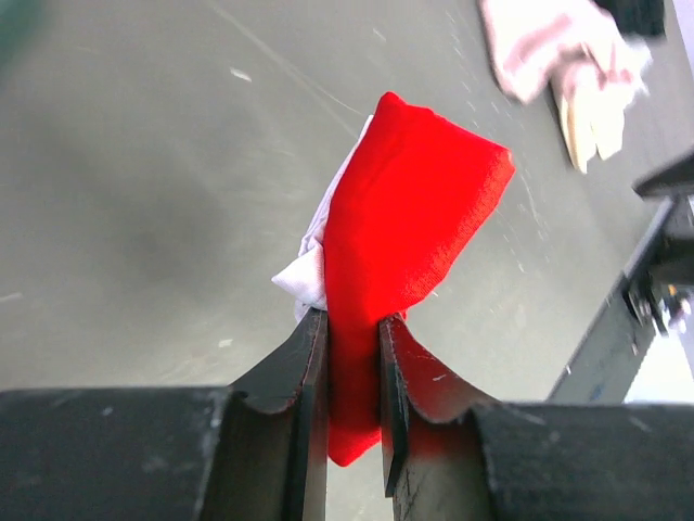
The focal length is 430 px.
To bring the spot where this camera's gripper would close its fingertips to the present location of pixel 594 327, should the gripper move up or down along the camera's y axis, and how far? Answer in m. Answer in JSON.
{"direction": "down", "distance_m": 0.055}

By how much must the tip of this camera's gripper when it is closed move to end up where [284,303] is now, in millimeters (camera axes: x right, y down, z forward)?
(-45, 8, 124)

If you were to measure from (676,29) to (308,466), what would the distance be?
2.443 feet

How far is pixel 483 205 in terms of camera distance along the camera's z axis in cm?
12.2

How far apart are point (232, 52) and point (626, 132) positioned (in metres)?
0.470

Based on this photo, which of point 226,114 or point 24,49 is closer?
point 24,49

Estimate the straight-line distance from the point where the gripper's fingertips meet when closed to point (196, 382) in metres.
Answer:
0.142

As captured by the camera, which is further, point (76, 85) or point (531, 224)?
point (531, 224)

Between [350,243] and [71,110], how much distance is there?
7.00 inches

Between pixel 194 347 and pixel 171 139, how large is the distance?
0.118 metres

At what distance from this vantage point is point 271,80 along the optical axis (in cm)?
26.4

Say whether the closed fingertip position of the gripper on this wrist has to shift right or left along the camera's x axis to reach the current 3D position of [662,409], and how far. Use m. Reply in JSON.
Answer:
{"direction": "right", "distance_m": 0.023}

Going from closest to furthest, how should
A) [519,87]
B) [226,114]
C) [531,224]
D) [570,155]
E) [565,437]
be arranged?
[565,437]
[226,114]
[519,87]
[531,224]
[570,155]

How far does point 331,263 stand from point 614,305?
1.592 feet

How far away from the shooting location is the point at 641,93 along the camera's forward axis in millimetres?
516

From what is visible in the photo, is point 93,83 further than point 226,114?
No

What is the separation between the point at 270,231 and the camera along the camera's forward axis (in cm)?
26.6

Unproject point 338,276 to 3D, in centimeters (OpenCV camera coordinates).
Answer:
(-0.4, 0.4, 12.5)

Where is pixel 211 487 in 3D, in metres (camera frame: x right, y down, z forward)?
(-0.011, 0.018, 0.033)

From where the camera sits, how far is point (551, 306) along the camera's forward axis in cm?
42.9

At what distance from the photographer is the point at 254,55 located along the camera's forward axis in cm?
25.7

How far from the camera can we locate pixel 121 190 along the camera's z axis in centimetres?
22.1

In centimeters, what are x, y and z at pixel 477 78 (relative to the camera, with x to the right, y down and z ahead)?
(10.7, -15.6, 36.1)

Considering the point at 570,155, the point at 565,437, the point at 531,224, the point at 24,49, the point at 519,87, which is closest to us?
the point at 565,437

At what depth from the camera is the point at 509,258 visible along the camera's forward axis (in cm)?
39.1

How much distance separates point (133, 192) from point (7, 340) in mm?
91

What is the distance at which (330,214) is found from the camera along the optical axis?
13.1 cm
